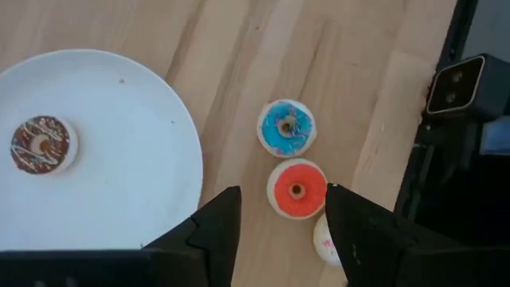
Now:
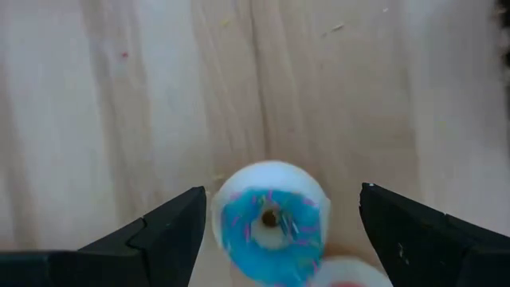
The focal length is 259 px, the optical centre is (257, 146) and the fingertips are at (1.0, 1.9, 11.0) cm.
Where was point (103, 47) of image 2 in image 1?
[249, 18]
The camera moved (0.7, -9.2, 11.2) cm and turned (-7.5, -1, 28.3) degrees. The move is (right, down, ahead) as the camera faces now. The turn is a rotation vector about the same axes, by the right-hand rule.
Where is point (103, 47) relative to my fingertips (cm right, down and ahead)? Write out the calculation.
In image 1: (249, 18)
Lens distortion: small
With the camera's turn undone = (249, 18) rotated by (7.5, 1, -28.3) degrees = (180, -6)
Parallax in x = 180 − 103 = 77 px
Pixels from centre = 180 − 257 = -77 px
Depth = (focal length × move right − pixels from centre × move ahead) / parallax = (259 × 0.7 − (-77) × 11.2) / 77 = (181.3 − (-862.4)) / 77 = 1043.7 / 77 = 13.6 cm
Right of the camera = (x − centre x) × depth / focal length = (103 − 257) × 13.6 / 259 = -8.1 cm
Down from the camera = (y − centre y) × depth / focal length = (47 − 146) × 13.6 / 259 = -5.2 cm
From the fingertips = (right, down, depth) − fingertips = (-8.1, -5.2, 13.6) − (1.0, 1.9, 11.0) = (-9.1, -7.1, 2.6) cm
Between the fingers? no
